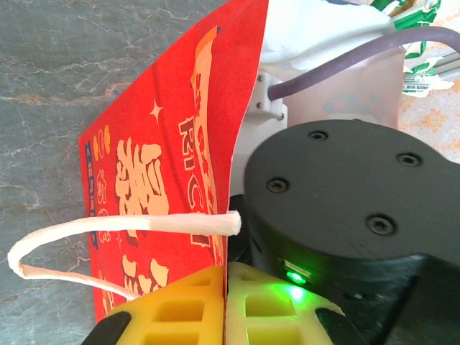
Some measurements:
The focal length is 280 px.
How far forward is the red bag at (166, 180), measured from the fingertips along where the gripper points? 5.4 centimeters
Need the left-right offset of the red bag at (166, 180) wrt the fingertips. 3.1 centimeters left
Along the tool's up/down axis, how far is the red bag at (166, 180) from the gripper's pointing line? 0.9 centimeters up
